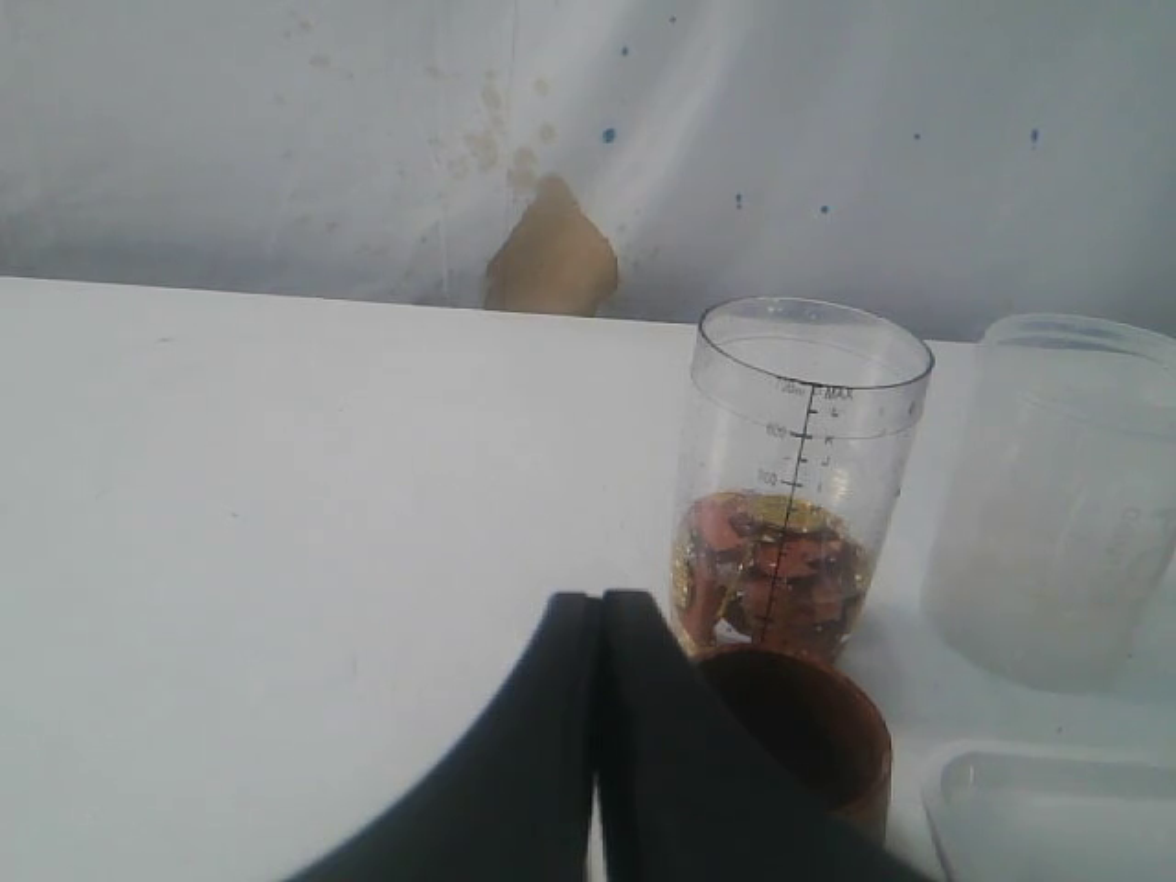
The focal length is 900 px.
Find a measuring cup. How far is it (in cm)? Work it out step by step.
Pixel: (794, 478)
Edge pixels: (681, 467), (898, 495)
Apparent span = sqrt((898 - 681)^2 + (495 - 467)^2) = 219 px
True span: about 8.1 cm
Depth = focal length * true span / apparent span = 900 * 8.1 / 219 = 33.3 cm
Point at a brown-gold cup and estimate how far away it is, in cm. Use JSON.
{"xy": [827, 726], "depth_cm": 28.6}
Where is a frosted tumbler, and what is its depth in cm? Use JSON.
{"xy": [1066, 498], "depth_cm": 35.9}
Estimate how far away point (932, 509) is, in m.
0.524
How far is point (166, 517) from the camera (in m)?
0.456
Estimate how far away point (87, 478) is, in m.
0.481
